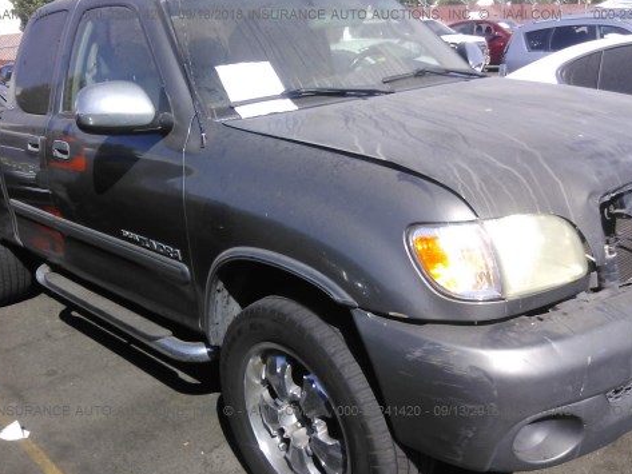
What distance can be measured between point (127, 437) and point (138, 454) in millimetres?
184

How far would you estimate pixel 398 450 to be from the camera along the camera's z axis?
2357 mm

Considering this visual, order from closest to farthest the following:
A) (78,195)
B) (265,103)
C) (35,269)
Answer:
1. (265,103)
2. (78,195)
3. (35,269)

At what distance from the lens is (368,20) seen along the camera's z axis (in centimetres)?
382

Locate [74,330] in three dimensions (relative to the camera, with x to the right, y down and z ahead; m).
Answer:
(-1.62, 0.63, 4.90)

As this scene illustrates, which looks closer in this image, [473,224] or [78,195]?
[473,224]

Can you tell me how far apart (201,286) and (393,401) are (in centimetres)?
106

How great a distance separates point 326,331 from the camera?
7.90 feet

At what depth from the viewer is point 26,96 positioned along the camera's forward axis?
430 cm

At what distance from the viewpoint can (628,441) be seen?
125 inches

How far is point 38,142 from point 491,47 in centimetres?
1978

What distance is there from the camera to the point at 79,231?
12.3 ft

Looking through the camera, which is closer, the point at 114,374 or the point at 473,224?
the point at 473,224

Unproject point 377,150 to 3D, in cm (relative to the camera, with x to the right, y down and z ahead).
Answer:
(21, -29, 247)

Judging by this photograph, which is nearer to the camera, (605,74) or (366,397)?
(366,397)

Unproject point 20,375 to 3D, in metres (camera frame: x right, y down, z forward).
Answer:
(-1.73, 0.81, 4.28)

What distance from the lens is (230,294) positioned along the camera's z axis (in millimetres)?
2954

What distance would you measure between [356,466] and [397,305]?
621 millimetres

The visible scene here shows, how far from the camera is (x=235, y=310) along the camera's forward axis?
3001mm

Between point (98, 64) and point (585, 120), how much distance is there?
2.35 metres

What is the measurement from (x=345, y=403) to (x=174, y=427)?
4.91ft

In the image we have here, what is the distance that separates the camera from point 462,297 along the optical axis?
2.15 meters

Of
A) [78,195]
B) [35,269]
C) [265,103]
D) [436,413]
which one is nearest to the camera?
[436,413]
